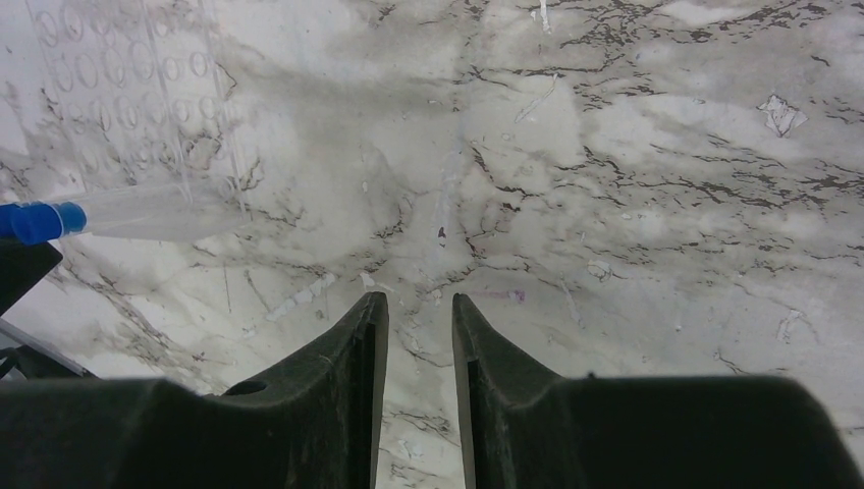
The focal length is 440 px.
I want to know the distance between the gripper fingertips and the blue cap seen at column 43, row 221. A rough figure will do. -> Approximately 0.13 m.
